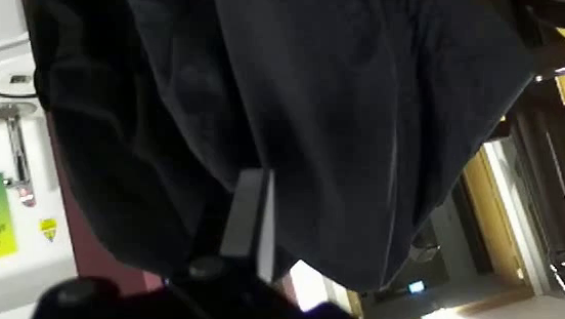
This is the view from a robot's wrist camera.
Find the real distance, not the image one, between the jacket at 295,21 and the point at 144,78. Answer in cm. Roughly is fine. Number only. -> 26
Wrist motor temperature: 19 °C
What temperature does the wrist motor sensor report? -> 19 °C
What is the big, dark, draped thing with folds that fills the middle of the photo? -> A piece of dark cloth or clothing
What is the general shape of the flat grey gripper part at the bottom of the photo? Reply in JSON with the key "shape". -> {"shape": "rectangular"}
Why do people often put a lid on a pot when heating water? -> A lid keeps the heat in, so the water boils faster.
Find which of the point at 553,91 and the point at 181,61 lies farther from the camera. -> point at 553,91
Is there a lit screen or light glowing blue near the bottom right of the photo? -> Yes, there is a small bright blue glow near the bottom right.
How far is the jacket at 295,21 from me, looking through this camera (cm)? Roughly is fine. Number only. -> 27
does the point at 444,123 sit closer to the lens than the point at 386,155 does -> no
